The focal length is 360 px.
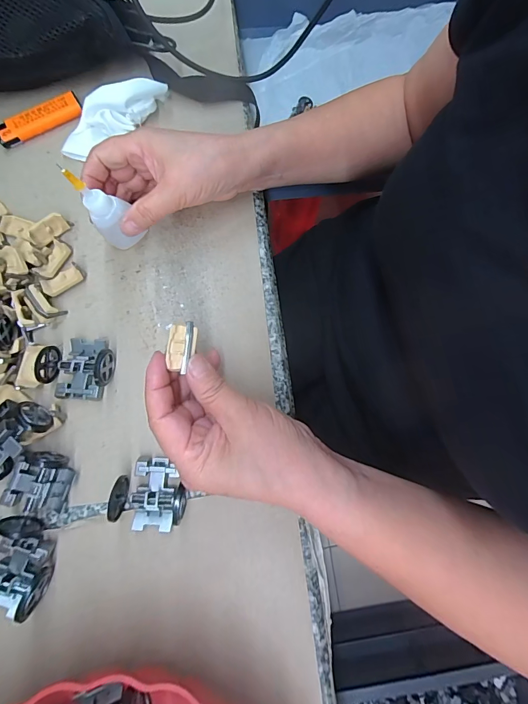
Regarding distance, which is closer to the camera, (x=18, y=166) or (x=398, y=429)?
(x=398, y=429)

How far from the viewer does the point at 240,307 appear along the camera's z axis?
0.976 ft

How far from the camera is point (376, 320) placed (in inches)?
11.62

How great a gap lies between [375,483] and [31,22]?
0.452 metres

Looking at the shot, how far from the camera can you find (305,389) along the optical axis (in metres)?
0.425

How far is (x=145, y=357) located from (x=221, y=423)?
0.330ft

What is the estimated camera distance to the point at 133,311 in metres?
0.299

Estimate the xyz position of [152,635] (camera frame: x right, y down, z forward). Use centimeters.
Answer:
(-7.1, 17.6, 27.9)

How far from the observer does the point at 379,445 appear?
1.018 feet

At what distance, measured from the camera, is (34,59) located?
0.909ft

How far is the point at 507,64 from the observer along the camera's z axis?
0.140 m

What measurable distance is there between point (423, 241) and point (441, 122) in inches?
2.76

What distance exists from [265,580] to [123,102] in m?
0.400

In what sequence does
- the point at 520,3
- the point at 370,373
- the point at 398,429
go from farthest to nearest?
the point at 370,373
the point at 398,429
the point at 520,3

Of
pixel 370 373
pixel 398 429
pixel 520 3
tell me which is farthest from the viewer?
pixel 370 373

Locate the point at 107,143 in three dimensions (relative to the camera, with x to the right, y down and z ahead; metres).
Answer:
(-0.116, -0.156, 0.239)

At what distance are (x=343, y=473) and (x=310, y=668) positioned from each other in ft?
0.445

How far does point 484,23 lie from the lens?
0.490 ft

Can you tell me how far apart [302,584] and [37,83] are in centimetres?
48.1

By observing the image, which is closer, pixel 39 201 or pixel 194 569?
pixel 194 569

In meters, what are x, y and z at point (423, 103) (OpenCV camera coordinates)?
(0.128, -0.202, 0.246)

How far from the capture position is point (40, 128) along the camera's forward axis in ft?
1.011
